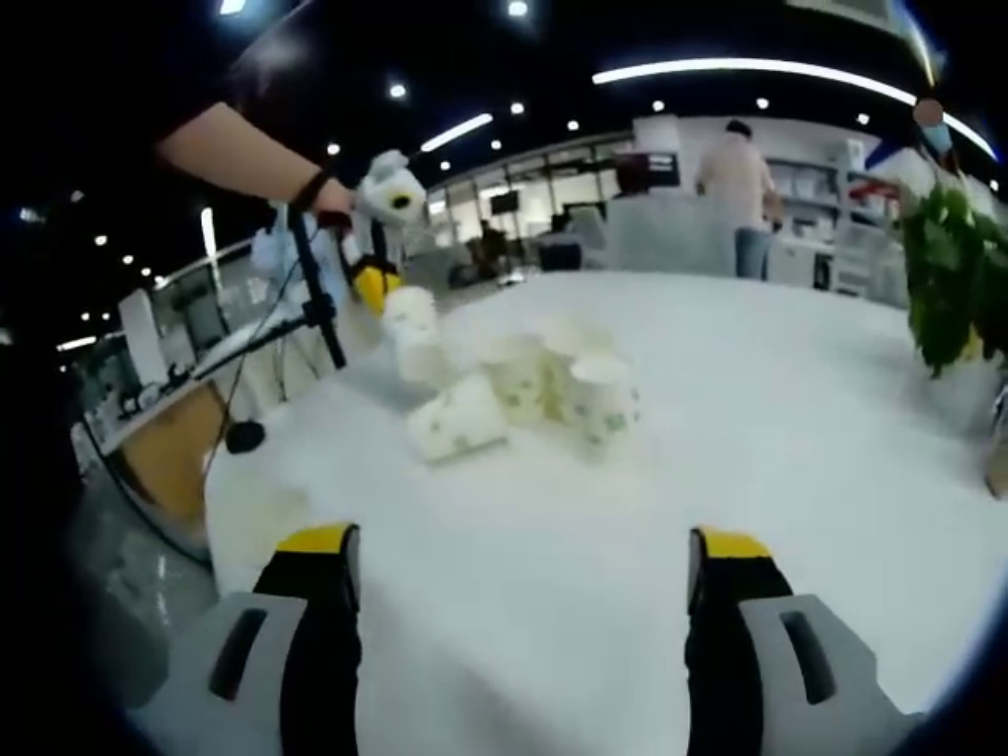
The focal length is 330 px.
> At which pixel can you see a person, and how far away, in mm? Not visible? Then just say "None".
[737, 174], 1494 millimeters
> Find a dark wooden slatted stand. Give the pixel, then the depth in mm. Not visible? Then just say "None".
None
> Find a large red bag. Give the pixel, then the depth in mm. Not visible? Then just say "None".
None
